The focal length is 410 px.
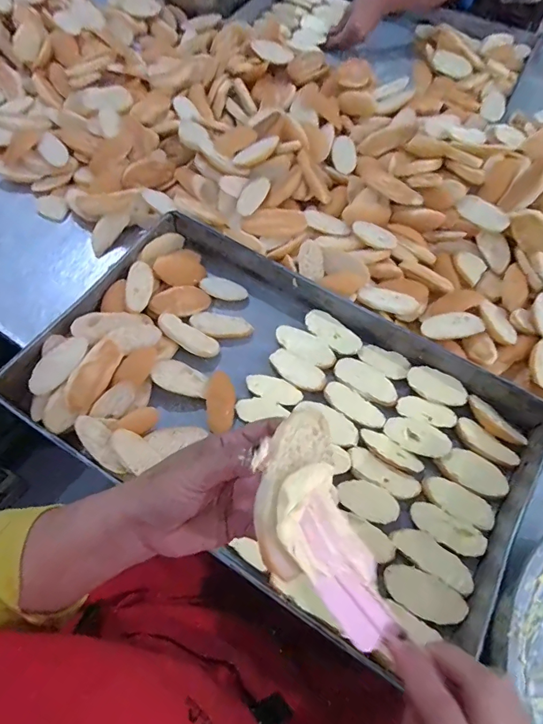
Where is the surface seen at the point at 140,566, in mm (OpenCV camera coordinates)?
(-151, 236, 454)

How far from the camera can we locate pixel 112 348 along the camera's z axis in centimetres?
51.7

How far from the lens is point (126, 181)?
70.3cm

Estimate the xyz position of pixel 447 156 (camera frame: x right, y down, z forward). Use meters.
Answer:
(0.284, -0.330, 0.695)

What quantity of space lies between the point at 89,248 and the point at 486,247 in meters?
0.638

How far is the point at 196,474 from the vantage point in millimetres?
250

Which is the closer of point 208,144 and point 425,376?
point 425,376

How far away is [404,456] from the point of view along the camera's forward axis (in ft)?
1.674

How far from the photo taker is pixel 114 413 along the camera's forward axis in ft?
1.672

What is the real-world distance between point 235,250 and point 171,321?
0.146 metres

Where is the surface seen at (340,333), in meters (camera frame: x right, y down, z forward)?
(0.098, -0.039, 0.593)

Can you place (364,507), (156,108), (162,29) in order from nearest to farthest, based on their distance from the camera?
(364,507)
(156,108)
(162,29)

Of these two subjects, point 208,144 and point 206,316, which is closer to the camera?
point 206,316

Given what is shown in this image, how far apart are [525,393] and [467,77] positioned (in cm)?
73.0

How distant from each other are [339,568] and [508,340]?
0.479 m

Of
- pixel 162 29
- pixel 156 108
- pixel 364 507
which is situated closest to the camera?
pixel 364 507

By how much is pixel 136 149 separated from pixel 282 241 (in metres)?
0.307

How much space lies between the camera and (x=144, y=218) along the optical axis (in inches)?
26.87

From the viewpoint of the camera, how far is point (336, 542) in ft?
0.777

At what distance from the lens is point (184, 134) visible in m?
0.724

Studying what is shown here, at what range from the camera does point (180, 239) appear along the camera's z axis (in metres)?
0.651

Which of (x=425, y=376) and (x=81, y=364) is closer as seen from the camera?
(x=81, y=364)

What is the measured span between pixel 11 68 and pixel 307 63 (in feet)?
1.940
